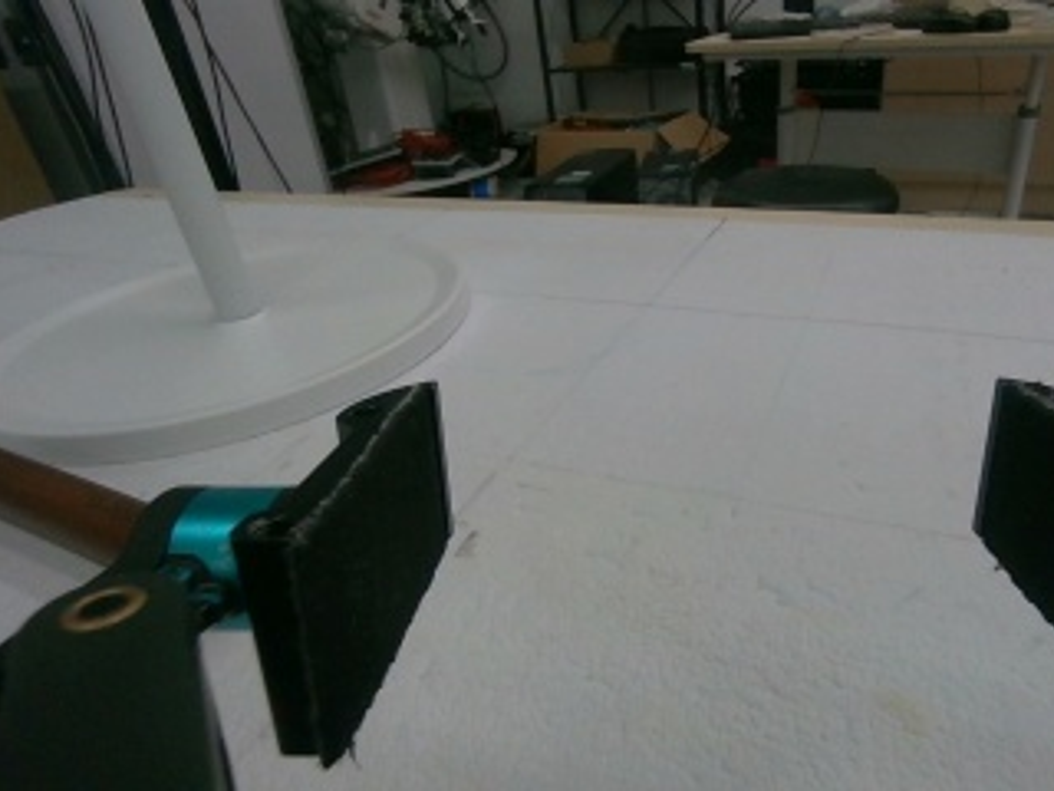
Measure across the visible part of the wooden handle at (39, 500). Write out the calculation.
Real size ≈ 1.7 cm
Edges: (28, 527), (53, 470)
Size in the image = √((53 - 28)² + (527 - 470)²) = 62 px
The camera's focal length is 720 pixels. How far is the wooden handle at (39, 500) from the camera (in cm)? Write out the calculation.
Distance from the camera = focal length × real size / size in the image = 720 × 1.7 / 62 = 19.7 cm
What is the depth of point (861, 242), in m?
0.39
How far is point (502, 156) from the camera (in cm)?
333.1
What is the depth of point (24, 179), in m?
1.67
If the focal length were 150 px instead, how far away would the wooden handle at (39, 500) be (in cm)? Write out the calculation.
Distance from the camera = focal length × real size / size in the image = 150 × 1.7 / 62 = 4.1 cm
